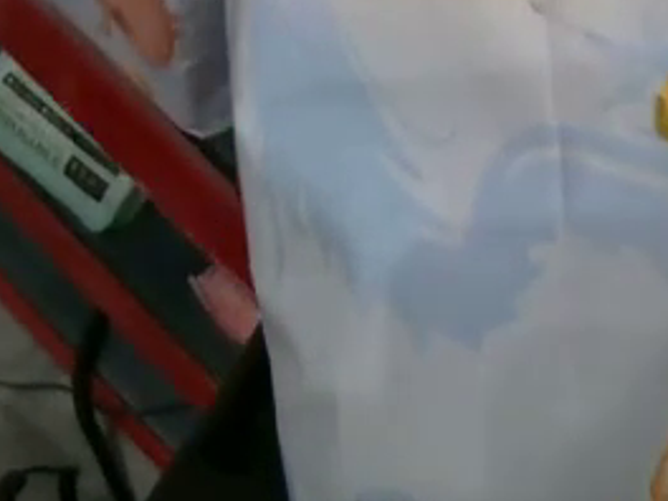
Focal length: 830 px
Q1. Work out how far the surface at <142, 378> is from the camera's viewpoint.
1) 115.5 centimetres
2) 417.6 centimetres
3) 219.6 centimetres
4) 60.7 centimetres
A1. 1

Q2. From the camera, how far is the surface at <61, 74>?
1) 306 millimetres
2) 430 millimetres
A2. 2

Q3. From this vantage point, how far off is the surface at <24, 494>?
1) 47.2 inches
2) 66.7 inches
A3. 1

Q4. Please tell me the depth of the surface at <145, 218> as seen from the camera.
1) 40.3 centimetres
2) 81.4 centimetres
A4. 2

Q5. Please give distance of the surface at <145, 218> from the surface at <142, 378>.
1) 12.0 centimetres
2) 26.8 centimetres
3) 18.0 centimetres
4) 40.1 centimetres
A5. 4

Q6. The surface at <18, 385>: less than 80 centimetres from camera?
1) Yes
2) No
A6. 2

